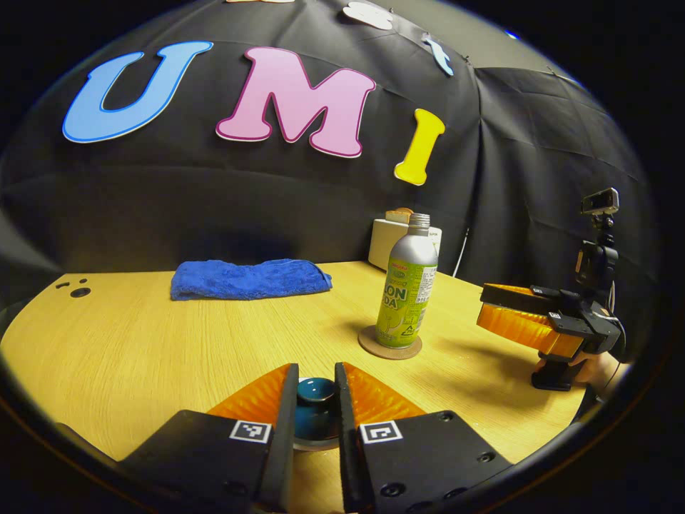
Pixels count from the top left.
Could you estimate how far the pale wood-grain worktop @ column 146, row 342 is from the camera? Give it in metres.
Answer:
0.195m.
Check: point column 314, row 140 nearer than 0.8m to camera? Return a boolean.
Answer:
True
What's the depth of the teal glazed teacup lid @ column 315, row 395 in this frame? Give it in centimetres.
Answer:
10.4cm.
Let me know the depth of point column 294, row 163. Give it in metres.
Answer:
0.469m.
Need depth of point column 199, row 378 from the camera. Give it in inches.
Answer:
6.8in.
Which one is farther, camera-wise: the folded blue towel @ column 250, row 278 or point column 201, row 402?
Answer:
The folded blue towel @ column 250, row 278.
